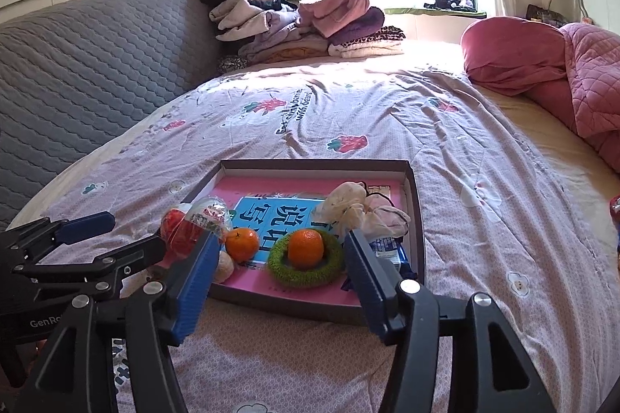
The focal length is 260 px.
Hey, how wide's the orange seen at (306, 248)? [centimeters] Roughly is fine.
4 centimeters
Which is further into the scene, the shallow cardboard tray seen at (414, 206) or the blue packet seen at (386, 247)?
The shallow cardboard tray is the more distant one.
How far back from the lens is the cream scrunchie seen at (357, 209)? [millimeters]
It's about 229 millimeters away.
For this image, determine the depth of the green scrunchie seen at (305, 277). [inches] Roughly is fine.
It's 9 inches away.
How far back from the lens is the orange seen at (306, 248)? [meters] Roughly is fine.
Roughly 0.24 meters.
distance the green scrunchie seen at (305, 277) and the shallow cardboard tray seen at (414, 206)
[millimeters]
Estimated: 152 millimeters.
